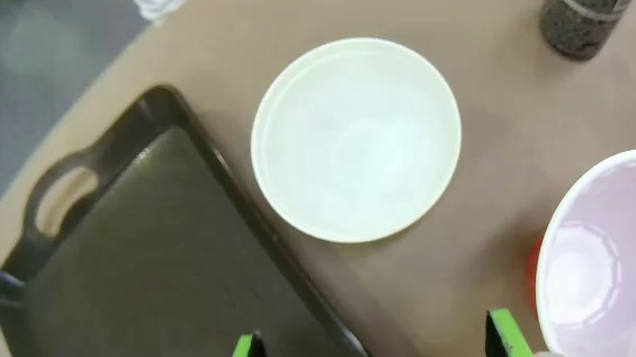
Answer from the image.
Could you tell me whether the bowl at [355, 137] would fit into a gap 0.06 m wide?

No

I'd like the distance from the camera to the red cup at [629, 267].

0.203 m

